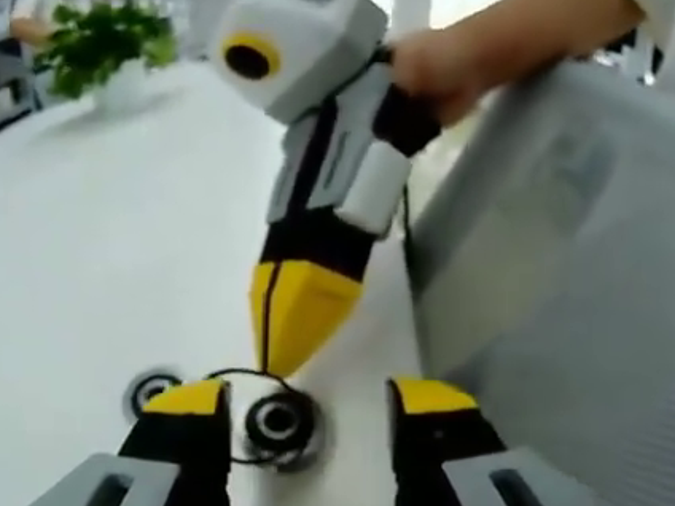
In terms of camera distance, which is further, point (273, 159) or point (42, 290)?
point (273, 159)

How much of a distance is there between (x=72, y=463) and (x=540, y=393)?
0.797 ft

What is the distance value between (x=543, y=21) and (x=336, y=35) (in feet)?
0.501

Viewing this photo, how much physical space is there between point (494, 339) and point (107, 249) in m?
0.307

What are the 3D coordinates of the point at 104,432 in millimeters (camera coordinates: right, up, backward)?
(-119, -100, -130)

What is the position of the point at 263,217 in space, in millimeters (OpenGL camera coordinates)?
(-68, 33, -304)

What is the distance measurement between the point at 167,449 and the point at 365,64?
15.5 cm

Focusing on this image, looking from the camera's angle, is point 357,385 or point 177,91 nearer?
point 357,385

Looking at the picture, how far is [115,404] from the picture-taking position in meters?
0.145

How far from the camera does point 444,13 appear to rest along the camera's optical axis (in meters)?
3.830

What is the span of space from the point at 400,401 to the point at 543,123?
197 mm

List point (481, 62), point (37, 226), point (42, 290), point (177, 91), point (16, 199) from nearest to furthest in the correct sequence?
point (481, 62) < point (42, 290) < point (37, 226) < point (16, 199) < point (177, 91)

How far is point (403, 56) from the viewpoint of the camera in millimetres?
146

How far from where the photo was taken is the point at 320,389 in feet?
0.572

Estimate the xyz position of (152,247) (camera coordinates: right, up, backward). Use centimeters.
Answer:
(-15.6, 0.3, -25.7)

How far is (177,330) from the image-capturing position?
0.195 meters

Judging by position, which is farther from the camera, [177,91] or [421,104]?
[177,91]

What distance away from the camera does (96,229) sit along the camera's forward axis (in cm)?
27.0

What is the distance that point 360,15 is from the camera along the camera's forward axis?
4.81 inches

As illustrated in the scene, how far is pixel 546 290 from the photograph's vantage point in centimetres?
16.2

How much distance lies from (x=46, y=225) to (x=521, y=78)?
1.547 ft

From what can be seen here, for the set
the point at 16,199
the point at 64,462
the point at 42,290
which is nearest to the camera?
the point at 64,462

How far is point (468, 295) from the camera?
0.217m
